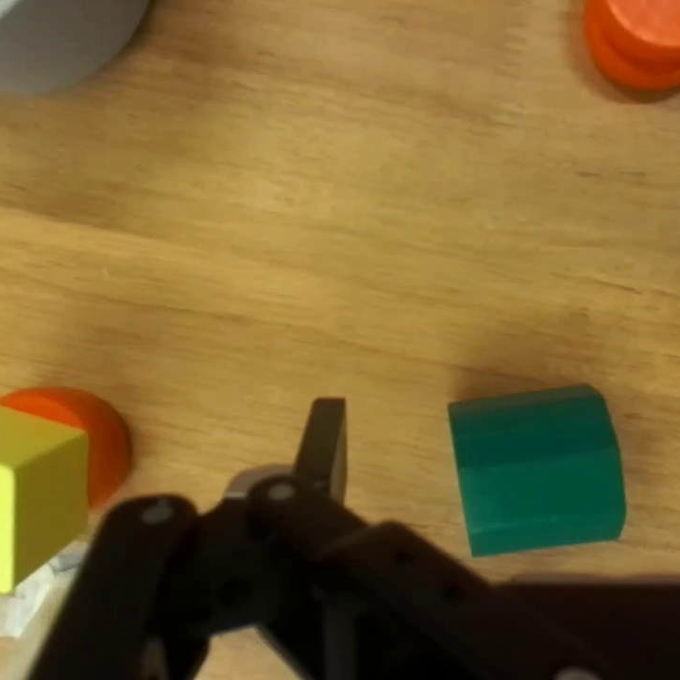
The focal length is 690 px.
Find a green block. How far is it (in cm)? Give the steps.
Position in the image: (534, 437)
Edge pixels: (459, 480), (619, 459)
Size in pixels = sqrt((619 - 459)**2 + (480 - 459)**2) = 161 px
Actual size ~ 3.7 cm
Distance = focal length * actual size / size in pixels = 690 * 3.7 / 161 = 15.9 cm
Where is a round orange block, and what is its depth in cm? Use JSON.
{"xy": [72, 407], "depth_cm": 18.2}
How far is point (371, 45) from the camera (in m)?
0.186
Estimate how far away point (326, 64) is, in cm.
18.7
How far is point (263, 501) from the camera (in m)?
0.112
